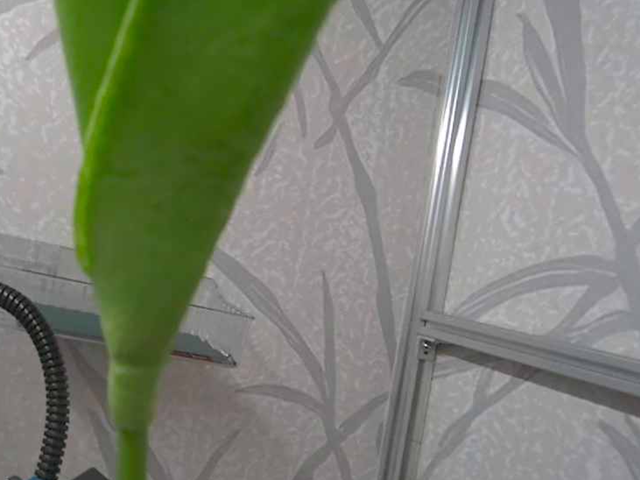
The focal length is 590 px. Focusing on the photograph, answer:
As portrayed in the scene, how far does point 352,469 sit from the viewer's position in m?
0.857

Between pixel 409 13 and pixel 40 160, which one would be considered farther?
pixel 409 13

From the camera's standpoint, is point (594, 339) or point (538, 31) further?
point (538, 31)

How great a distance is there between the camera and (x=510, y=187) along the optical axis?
2.735 feet

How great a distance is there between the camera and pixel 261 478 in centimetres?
78.2

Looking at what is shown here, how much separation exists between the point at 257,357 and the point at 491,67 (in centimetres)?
46.6

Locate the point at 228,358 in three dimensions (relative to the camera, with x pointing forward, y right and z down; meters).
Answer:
(0.629, -0.099, 0.119)

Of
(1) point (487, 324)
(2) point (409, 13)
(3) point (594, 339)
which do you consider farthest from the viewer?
(2) point (409, 13)

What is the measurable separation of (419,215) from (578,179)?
190 millimetres

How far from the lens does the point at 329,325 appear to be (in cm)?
82.7

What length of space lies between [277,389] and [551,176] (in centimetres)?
39.1

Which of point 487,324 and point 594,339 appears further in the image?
point 487,324

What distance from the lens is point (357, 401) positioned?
33.74 inches

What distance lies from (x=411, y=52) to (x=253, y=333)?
0.412 metres

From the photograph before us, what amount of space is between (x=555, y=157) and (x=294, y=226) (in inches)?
11.57

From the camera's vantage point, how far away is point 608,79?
0.760m

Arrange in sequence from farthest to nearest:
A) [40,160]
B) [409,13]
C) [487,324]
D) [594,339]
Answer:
[409,13] > [487,324] > [594,339] > [40,160]

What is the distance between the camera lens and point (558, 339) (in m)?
0.755

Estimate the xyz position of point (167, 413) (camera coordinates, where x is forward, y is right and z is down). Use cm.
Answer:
(70.6, -18.7, 20.2)

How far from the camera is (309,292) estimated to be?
0.808 m

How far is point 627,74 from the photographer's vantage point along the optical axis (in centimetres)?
74.7

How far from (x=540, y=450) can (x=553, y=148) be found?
12.40 inches

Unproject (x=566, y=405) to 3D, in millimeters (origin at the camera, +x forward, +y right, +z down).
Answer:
(734, 237, 164)
